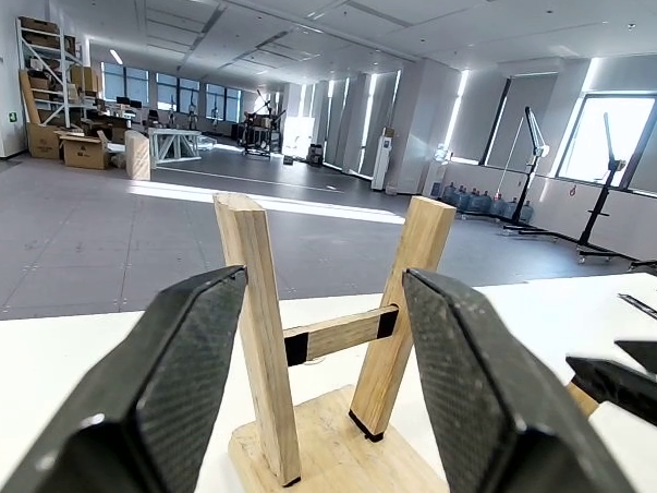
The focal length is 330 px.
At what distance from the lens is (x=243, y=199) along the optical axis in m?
0.19

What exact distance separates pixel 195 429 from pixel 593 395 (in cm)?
28.3

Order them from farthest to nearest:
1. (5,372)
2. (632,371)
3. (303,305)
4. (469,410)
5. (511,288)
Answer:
(511,288) > (303,305) > (5,372) > (632,371) > (469,410)

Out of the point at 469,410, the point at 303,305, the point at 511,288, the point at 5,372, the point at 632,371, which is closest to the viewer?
the point at 469,410

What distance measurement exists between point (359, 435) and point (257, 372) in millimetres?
149

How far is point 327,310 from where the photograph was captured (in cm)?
54.9

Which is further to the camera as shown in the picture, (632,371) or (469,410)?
(632,371)

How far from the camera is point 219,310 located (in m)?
0.08

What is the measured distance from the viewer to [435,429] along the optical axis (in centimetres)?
7.5

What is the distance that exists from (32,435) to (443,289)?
368 mm

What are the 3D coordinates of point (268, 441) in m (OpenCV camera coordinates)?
(-0.044, 0.144, 0.240)

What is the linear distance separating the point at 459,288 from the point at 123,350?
70mm

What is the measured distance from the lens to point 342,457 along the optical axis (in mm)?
273

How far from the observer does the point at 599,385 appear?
22.6cm

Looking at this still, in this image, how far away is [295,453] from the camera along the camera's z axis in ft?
0.79

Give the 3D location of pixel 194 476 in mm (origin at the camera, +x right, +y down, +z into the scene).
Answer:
(-27, 47, 66)

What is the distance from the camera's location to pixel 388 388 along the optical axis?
29.1 centimetres

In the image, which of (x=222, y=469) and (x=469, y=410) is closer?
(x=469, y=410)

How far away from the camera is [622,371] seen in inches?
8.70

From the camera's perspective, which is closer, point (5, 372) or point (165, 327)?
point (165, 327)

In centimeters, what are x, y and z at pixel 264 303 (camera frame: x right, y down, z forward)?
(-3.8, 3.4, 19.4)

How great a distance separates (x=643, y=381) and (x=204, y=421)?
0.912 feet

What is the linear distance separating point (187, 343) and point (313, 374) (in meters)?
0.36
